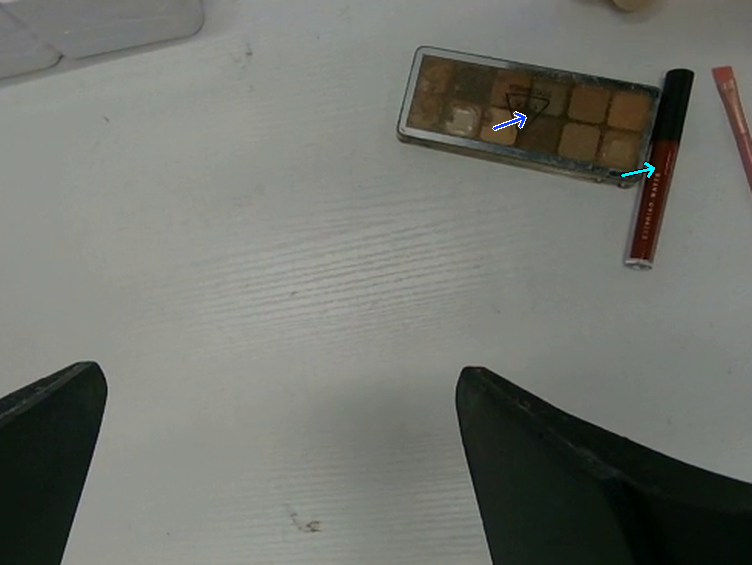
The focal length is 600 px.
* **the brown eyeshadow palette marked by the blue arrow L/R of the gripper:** right
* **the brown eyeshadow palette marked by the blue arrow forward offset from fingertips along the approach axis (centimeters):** 20
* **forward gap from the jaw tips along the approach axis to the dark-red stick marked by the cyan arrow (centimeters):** 17
